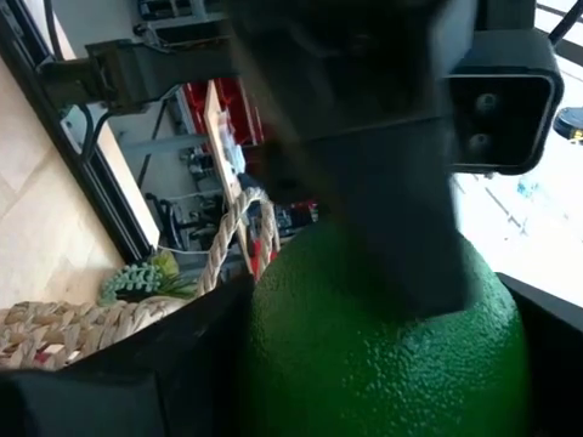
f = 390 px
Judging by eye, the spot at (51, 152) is 53.0 centimeters from the camera.
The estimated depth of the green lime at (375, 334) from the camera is 7.1 centimeters.
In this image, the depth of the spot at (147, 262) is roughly 63.2 centimeters.
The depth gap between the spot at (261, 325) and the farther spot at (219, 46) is 42.2 centimeters.
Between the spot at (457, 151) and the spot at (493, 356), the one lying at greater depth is the spot at (457, 151).
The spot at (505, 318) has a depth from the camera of 7.4 centimeters.
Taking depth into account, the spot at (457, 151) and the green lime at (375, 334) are 12.3 centimeters apart.
